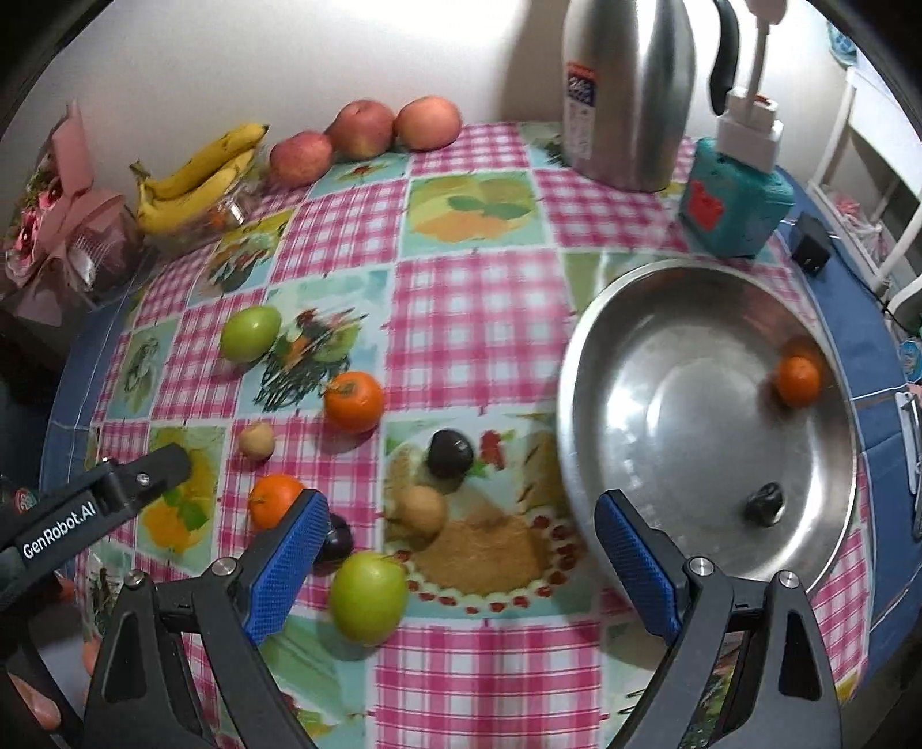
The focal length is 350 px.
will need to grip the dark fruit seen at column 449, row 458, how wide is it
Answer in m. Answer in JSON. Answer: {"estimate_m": 0.024}
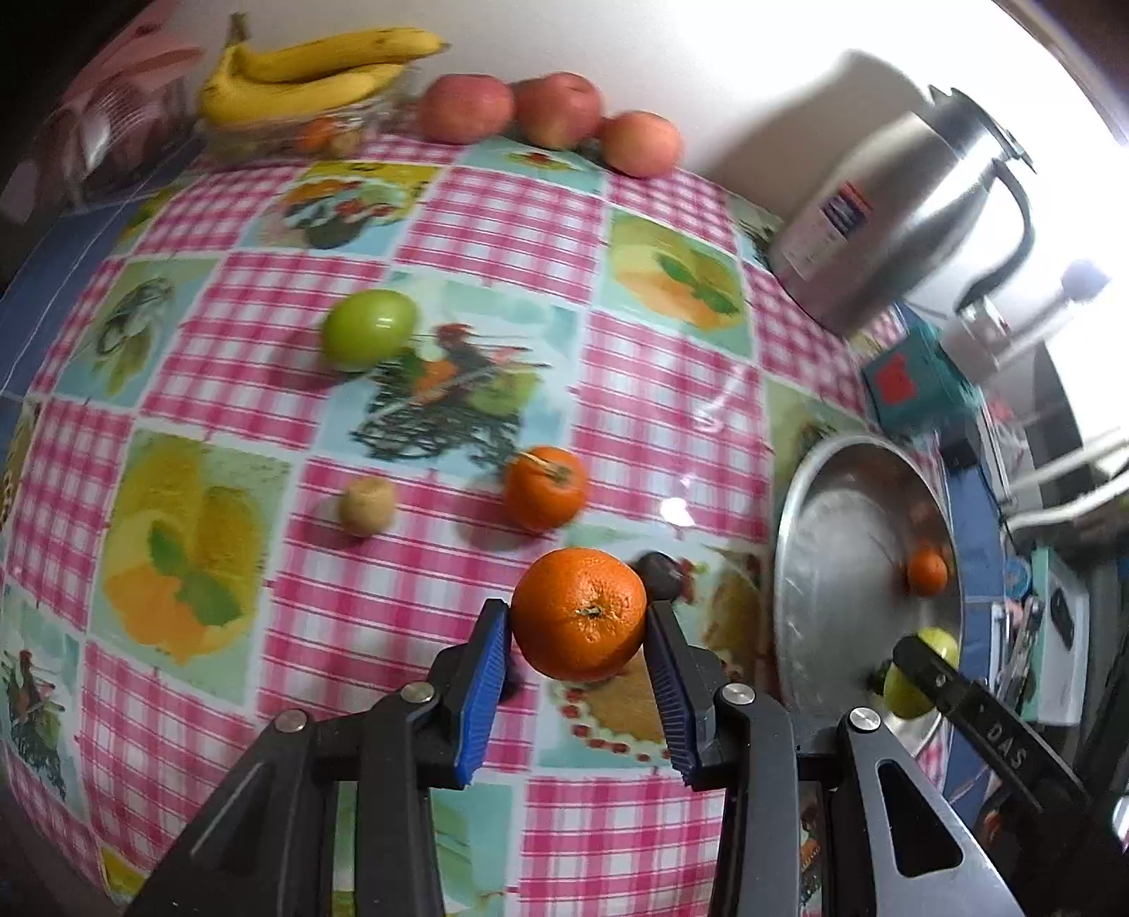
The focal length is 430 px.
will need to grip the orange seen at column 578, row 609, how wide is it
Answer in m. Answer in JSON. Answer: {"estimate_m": 0.037}
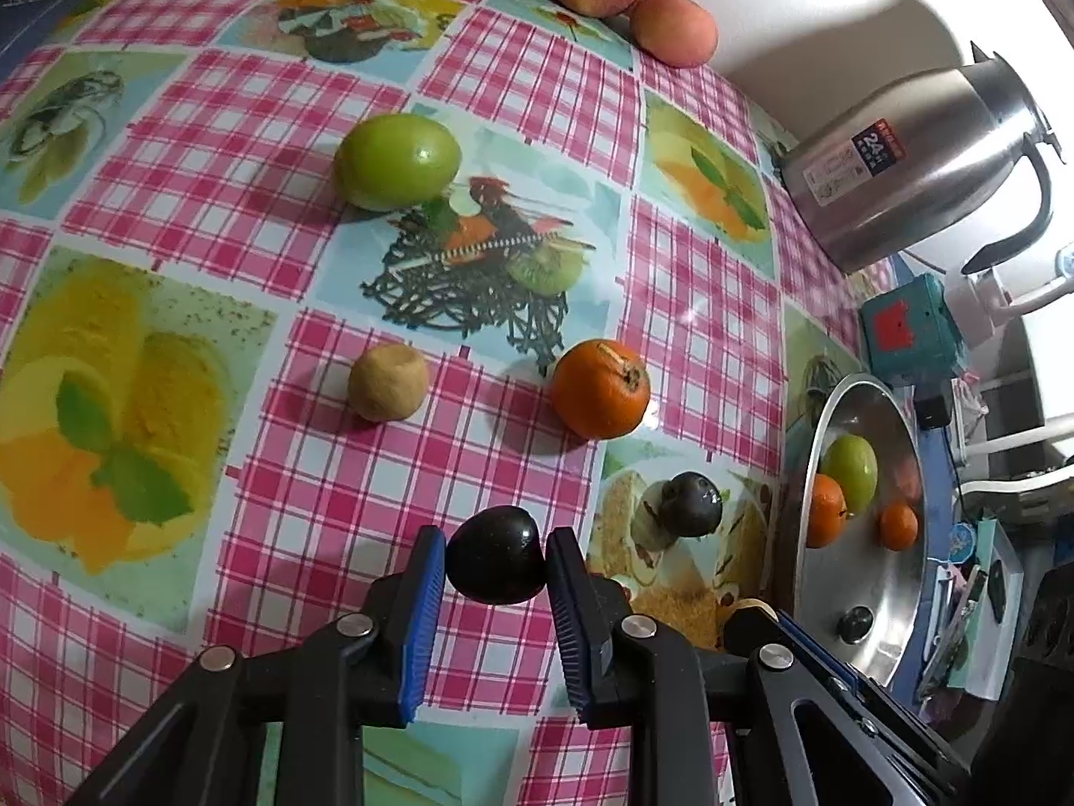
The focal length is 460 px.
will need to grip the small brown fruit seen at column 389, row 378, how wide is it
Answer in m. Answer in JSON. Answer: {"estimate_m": 0.025}
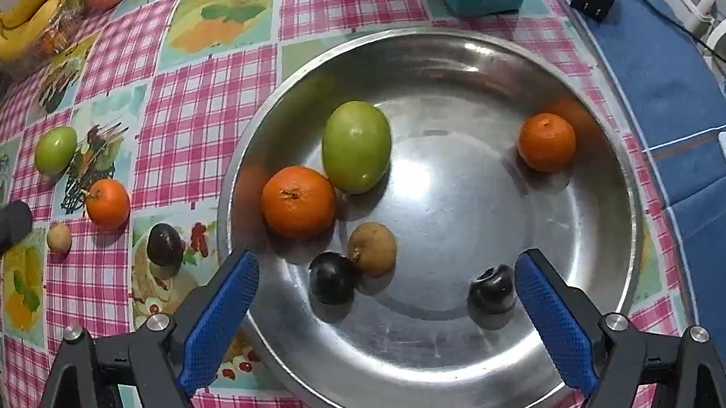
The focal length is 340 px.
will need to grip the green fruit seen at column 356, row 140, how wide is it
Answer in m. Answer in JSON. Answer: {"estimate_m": 0.036}
